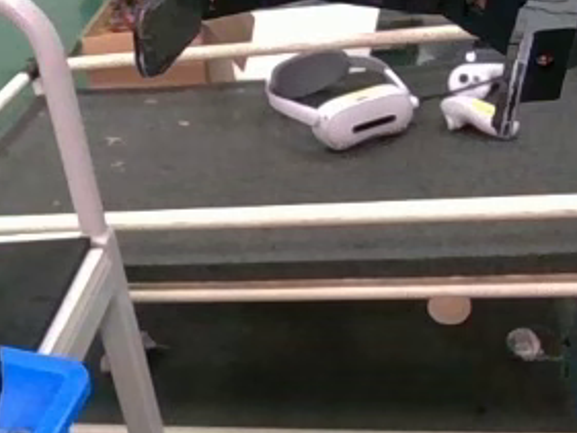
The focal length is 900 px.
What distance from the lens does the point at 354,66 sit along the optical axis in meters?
1.538

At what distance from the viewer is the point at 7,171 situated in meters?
1.479

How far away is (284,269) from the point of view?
1.153 meters

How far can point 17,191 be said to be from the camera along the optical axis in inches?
55.82

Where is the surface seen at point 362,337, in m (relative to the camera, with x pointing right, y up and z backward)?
(0.122, -0.208, -1.525)

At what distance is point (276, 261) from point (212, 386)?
435 millimetres

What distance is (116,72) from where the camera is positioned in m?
1.798

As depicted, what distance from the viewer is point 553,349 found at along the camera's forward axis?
1.483 metres

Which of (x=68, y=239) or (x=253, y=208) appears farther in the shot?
(x=253, y=208)

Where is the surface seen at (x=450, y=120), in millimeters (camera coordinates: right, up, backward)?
(249, 149, -1426)

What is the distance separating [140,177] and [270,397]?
42.4cm

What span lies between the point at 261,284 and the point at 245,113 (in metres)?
0.497

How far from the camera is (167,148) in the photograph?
4.917ft

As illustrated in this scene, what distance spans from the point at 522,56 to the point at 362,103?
3.722 ft

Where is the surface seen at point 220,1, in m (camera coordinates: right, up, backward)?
(-0.024, 0.074, -0.313)

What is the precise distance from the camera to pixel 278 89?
1518 mm

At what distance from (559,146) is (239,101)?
23.19 inches

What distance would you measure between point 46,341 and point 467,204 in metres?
0.645

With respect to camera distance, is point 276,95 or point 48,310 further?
point 276,95

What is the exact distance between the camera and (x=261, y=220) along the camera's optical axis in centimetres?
118.0
